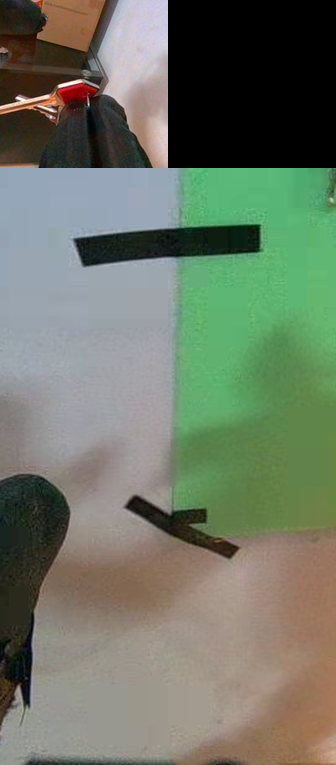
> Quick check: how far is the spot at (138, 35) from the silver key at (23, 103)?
~16.8 in
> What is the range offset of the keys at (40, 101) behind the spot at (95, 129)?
~1.4 in
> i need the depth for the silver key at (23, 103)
~4.6 in
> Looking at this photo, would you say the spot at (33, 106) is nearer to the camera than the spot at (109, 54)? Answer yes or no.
yes
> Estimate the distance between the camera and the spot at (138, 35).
~19.3 in
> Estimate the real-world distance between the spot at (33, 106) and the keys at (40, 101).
~0.3 in
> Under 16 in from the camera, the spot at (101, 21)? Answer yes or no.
no
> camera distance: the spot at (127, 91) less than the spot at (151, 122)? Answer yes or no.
no
